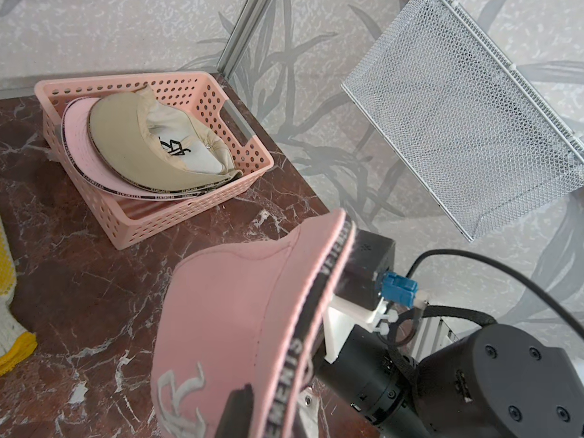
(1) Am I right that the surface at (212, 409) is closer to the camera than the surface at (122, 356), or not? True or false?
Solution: true
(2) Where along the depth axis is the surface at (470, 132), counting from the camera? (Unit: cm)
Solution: 60.9
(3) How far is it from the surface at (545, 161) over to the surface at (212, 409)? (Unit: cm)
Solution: 63.8
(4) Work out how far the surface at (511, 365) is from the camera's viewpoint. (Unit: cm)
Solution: 18.1
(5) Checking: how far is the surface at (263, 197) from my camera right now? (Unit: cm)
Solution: 63.2
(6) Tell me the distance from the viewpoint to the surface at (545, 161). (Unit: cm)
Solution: 56.0
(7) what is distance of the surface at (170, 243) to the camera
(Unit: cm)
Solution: 45.7
